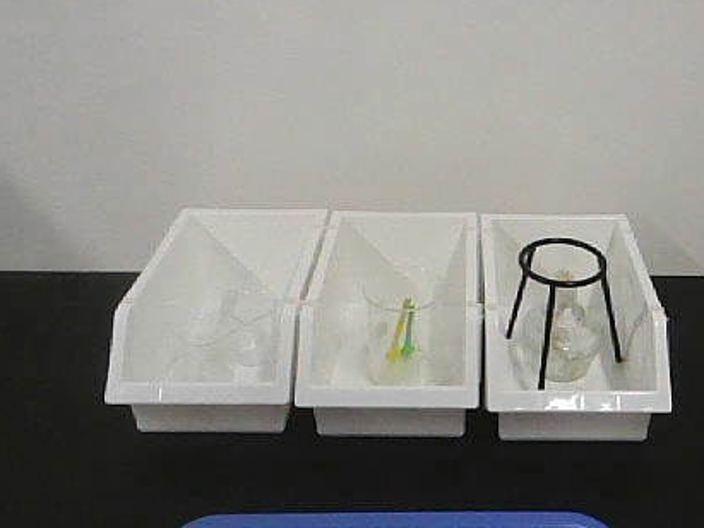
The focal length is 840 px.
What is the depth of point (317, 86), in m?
0.901
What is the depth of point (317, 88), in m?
0.901
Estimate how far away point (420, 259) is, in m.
0.902
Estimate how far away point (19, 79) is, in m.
0.902
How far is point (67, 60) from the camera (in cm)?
90.0
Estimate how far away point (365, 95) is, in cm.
90.4
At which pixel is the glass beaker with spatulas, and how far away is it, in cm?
(401, 335), 81.7 cm
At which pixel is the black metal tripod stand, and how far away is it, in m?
(596, 278), 0.900 m
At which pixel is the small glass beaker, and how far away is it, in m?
(240, 338), 0.859 m
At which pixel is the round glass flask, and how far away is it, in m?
(562, 350), 0.820 m
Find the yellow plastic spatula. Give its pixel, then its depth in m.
(394, 354), 0.824 m
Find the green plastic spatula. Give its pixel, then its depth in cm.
(408, 348), 82.2 cm
